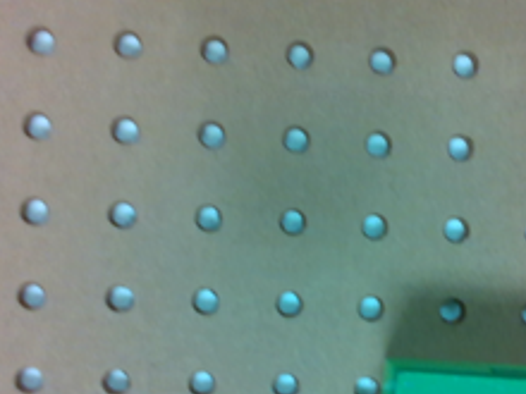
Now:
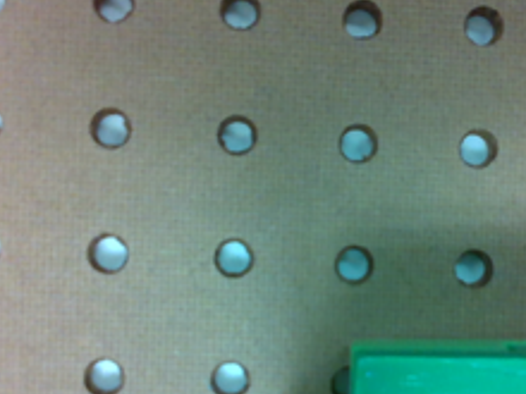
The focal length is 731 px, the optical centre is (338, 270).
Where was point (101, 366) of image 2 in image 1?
[199, 376]
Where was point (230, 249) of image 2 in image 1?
[287, 297]
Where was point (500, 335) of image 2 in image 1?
[470, 357]
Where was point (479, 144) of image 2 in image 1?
[457, 226]
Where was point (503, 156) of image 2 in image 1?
[473, 235]
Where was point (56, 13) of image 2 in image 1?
[172, 140]
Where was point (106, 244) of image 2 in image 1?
[204, 295]
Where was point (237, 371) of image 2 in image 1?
[290, 379]
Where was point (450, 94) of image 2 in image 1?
[437, 193]
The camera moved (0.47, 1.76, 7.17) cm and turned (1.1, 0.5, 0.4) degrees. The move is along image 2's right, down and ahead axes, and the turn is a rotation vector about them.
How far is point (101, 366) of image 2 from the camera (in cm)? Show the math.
In image 1: (199, 376)
Lens distortion: small
With the camera's turn undone = (199, 376) rotated by (-1.1, -0.5, -0.4) degrees = (193, 392)
Disparity in x = 193 - 101 = 92 px
Pixels from centre = 193 - 338 = -145 px
Depth = (focal length * move right - pixels from centre * move ahead) / disparity = (731 * 0.47 - (-145) * 7.17) / 92 = (343.57 - (-1039.65)) / 92 = 1383.22 / 92 = 15.0 cm
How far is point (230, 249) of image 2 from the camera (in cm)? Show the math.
In image 1: (287, 297)
Lens distortion: small
With the camera's turn undone = (287, 297) rotated by (-1.1, -0.5, -0.4) degrees = (281, 311)
Disparity in y = 311 - 249 = 62 px
Pixels from centre = 311 - 270 = 41 px
Depth = (focal length * move down - pixels from centre * move ahead) / disparity = (731 * 1.76 - 41 * 7.17) / 62 = (1286.56 - 293.97) / 62 = 992.59 / 62 = 16.0 cm
